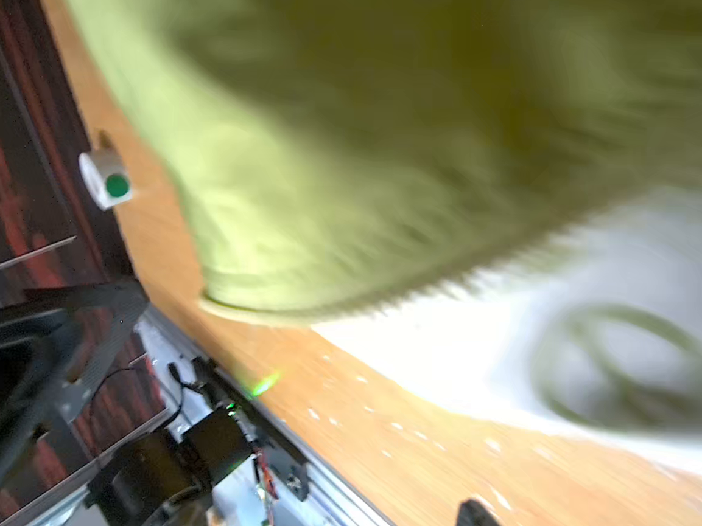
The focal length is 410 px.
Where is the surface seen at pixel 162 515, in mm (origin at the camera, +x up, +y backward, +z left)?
(-206, -332, 164)

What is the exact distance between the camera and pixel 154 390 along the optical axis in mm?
726

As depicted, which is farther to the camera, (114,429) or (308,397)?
(114,429)

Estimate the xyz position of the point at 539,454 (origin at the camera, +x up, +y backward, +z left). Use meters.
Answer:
(-0.084, -0.191, -0.087)

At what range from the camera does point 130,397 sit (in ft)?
2.271

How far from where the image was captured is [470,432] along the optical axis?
0.216 meters

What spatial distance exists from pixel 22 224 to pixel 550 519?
60.9 centimetres

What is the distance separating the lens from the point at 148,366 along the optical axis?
0.695 metres

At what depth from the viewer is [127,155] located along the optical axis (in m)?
0.395

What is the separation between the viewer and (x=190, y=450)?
37.0cm

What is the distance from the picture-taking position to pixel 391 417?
261 mm

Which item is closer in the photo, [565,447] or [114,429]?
[565,447]

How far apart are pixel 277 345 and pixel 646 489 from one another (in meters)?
0.245

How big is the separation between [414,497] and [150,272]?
15.35 inches

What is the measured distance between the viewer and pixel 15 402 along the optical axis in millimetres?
120

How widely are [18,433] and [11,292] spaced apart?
0.508 m

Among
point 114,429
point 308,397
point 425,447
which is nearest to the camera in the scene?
point 425,447
